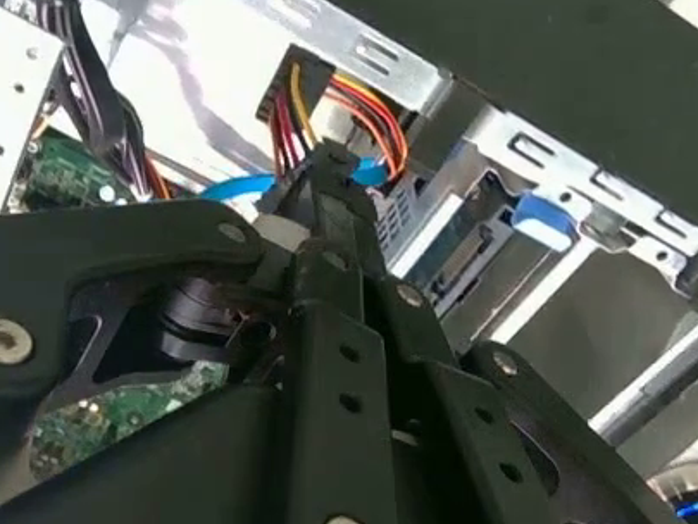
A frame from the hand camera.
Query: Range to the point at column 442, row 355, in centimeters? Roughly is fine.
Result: 12
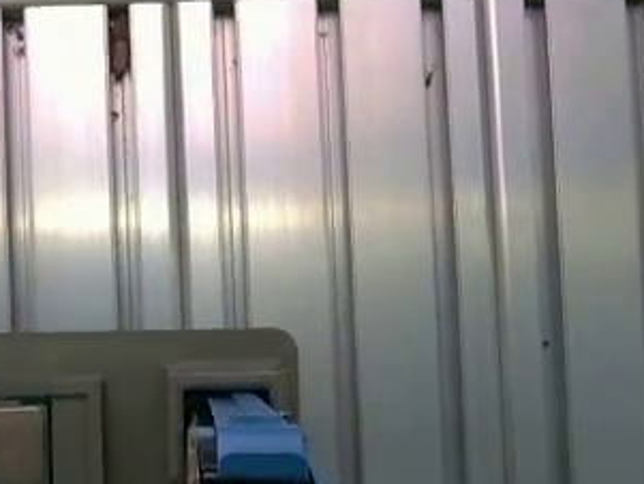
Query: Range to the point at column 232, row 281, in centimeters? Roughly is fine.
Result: 32
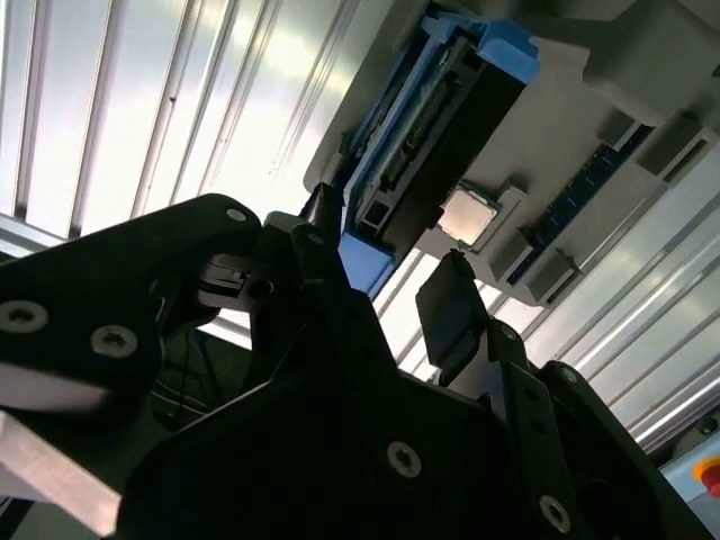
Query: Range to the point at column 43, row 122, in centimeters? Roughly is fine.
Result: 29
